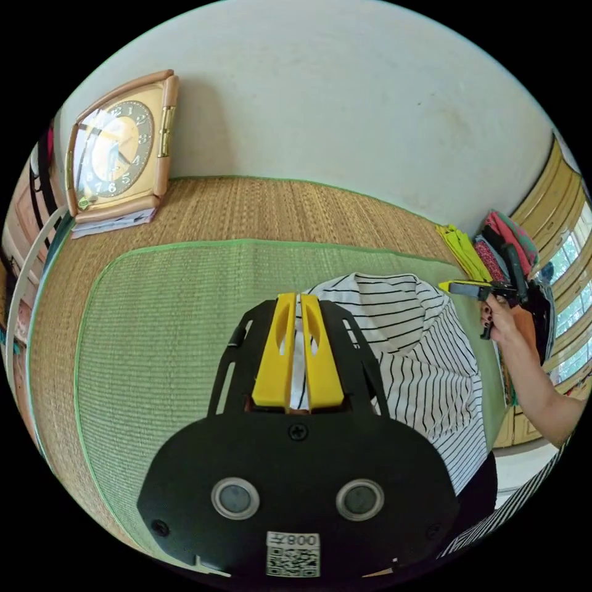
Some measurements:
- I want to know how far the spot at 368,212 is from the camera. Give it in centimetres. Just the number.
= 41.8
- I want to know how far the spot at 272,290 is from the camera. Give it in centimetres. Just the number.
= 24.3
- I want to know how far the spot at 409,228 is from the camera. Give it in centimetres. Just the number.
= 46.0
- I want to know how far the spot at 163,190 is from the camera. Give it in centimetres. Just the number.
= 24.3
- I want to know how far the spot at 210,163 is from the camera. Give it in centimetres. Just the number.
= 30.8
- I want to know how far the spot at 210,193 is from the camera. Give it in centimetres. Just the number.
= 30.8
